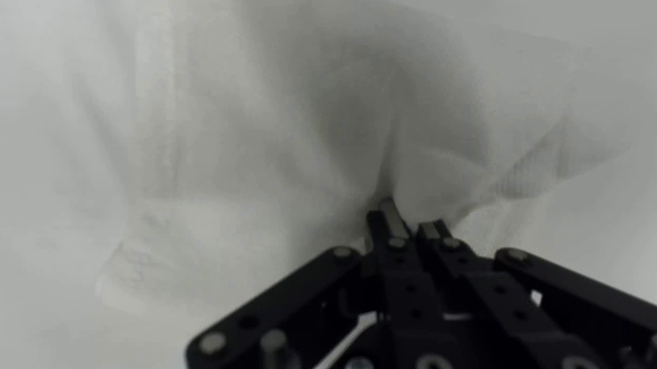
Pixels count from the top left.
Compute the depth of the spot at (8, 217) in camera coordinates. Reply in plain English. Around 20.2cm.
So which is further, the spot at (495, 54) or the towel located at (229, 179)? Reply in plain English. The towel located at (229, 179) is the farther one.
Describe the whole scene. A whitish cloth with folds and a visible hem lies on a pale surface. A black mechanical gripper reaches in from the bottom, its tips close together at a fold in the cloth. The image is slightly blurry and mostly grey and white.
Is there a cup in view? No, there's no cup.
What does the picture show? A black robotic gripper is at a piece of pale, wrinkled cloth on a light surface.
